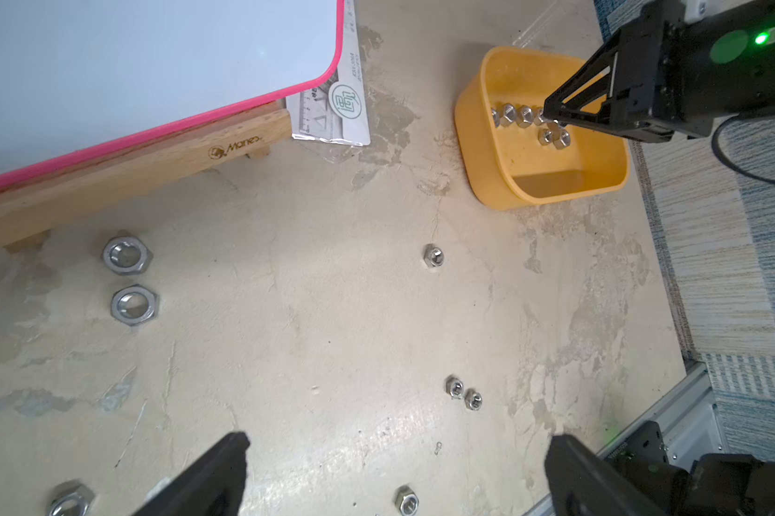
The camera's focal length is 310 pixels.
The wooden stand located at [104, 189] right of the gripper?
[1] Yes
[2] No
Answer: 2
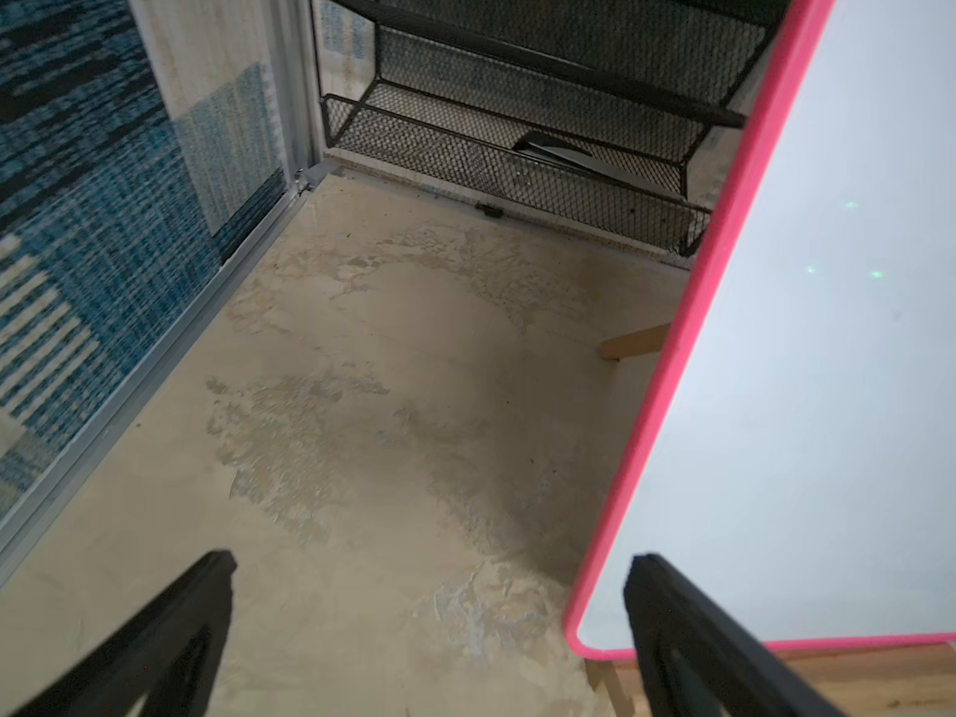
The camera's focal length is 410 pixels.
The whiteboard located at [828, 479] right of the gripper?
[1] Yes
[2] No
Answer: 1
